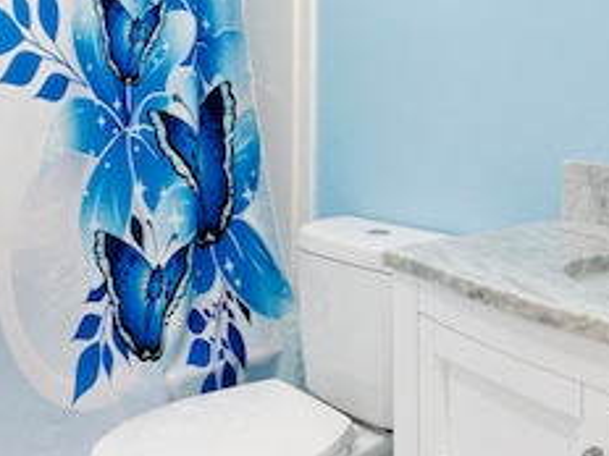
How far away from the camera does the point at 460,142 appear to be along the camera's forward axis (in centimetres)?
152

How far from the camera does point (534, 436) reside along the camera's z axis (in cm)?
92

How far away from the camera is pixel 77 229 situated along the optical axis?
5.77ft

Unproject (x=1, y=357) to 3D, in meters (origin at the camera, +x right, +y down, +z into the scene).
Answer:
(-0.67, 0.27, 1.69)

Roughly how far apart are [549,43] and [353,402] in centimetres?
81

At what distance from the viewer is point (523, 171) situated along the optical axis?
4.61ft

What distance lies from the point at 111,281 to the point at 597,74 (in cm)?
117

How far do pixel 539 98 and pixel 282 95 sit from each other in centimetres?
77

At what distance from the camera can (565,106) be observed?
1315 mm

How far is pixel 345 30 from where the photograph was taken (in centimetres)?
176

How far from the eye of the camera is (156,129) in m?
1.84

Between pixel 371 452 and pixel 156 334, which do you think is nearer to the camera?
pixel 371 452

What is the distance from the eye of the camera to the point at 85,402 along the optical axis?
1.80 m

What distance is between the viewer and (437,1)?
1.51m

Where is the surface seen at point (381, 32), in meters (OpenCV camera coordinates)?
(0.17, -0.45, 1.66)

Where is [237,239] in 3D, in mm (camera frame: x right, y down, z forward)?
(-179, 20, 1998)

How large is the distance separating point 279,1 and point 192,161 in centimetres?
48

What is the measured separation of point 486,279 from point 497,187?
0.55m

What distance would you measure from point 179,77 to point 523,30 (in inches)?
35.1
